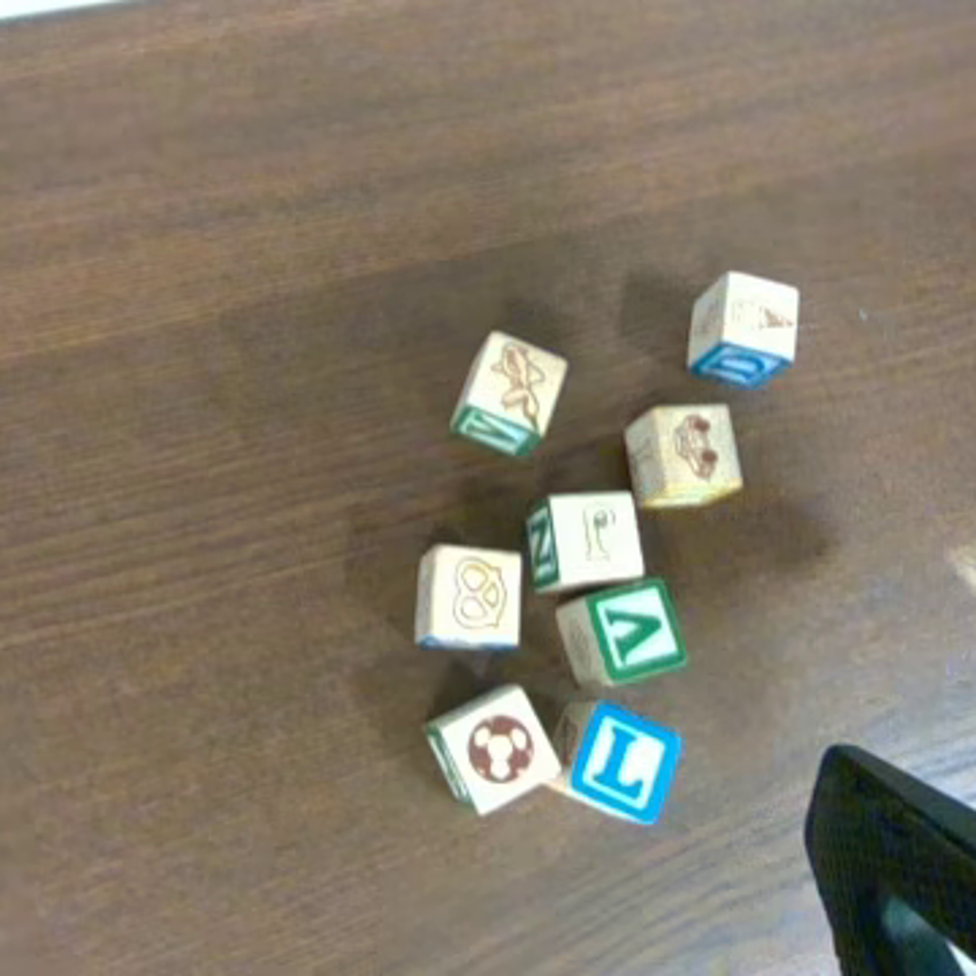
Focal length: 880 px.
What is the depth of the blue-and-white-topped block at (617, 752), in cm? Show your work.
Actual size ≈ 3.2 cm
Edges: (596, 806), (633, 713)
Apparent size = √((633 - 596)² + (806 - 713)²) = 100 px
Distance from the camera = focal length · actual size / apparent size = 880 · 3.2 / 100 = 28.2 cm
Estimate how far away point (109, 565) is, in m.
0.307
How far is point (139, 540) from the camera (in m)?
0.311
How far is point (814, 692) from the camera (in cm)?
33.1
